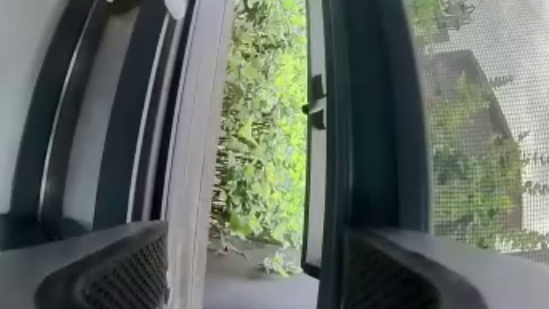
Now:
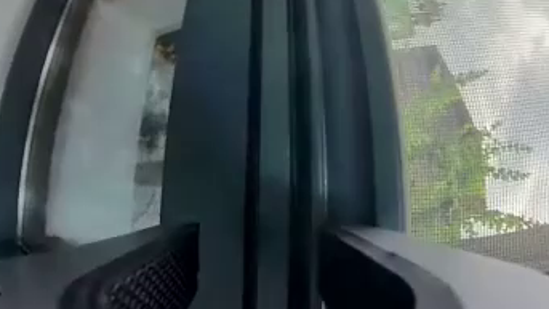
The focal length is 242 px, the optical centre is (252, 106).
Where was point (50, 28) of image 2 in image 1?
[71, 44]
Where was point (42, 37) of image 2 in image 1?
[64, 53]
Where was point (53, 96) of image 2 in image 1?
[73, 101]
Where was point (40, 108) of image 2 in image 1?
[63, 111]
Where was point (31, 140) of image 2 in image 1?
[54, 136]
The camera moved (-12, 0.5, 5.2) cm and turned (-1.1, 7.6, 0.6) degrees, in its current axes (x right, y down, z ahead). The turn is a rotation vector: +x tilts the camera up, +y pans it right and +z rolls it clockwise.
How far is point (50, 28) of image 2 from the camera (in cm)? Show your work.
Same point in image 1: (71, 44)
Lens distortion: too large to triangulate
Depth by eye ≈ 49.8 cm
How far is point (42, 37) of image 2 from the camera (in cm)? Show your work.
Same point in image 1: (64, 53)
Lens distortion: too large to triangulate
Depth by eye ≈ 48.1 cm
